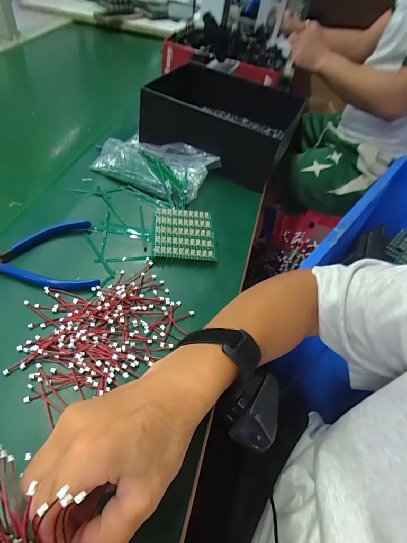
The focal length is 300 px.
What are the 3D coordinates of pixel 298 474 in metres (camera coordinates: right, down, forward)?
(0.110, 0.238, 0.339)

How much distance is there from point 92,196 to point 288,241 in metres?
0.508

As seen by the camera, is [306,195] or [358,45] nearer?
[306,195]

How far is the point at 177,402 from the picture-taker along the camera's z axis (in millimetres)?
187

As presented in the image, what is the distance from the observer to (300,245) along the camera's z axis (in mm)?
796

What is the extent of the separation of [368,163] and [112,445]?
3.490 feet

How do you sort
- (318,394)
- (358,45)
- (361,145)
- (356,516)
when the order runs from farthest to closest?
(358,45) > (361,145) > (318,394) > (356,516)

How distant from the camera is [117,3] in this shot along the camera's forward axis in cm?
121.0

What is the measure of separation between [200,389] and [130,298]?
158mm

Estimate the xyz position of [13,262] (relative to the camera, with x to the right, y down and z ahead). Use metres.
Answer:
(-0.221, -0.009, 0.337)

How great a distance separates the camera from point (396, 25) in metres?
0.903

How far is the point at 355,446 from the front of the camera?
28.5cm

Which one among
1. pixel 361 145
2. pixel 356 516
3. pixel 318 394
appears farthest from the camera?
pixel 361 145

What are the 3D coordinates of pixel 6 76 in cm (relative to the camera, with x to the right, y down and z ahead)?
(-56.3, -54.6, 88.1)

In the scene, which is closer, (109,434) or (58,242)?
(109,434)

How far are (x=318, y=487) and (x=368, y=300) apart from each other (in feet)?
0.639

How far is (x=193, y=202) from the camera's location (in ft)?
1.557

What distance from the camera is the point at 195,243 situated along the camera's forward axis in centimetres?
39.8

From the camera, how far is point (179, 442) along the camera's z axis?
0.175 meters

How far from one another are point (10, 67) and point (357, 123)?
102.2 cm

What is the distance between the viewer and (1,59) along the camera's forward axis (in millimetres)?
848

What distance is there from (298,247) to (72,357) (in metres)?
0.650
